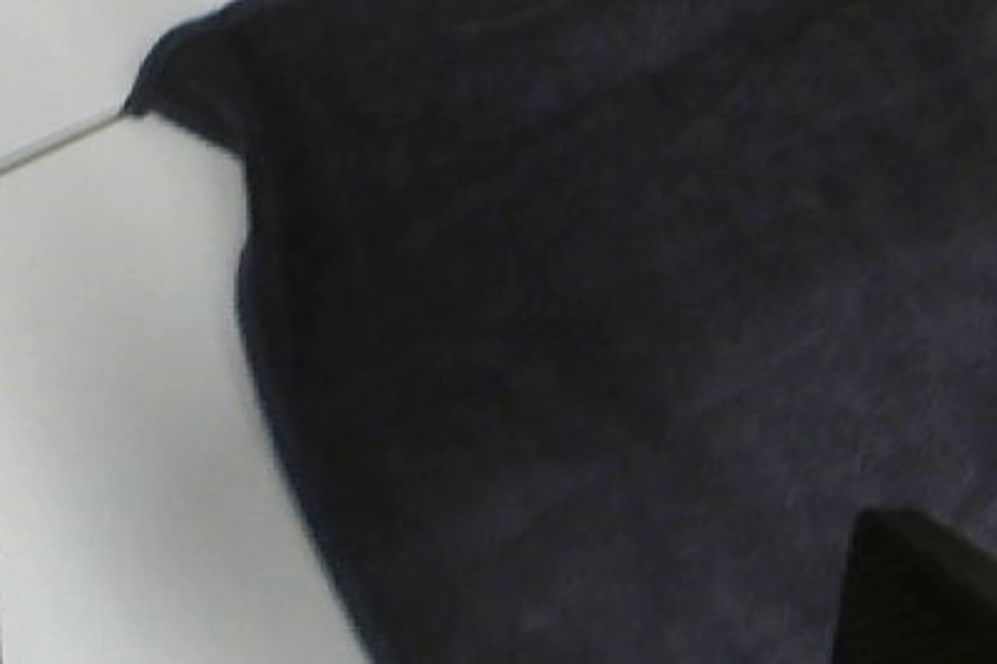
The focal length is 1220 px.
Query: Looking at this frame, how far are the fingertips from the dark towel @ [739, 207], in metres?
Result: It's 0.243 m.
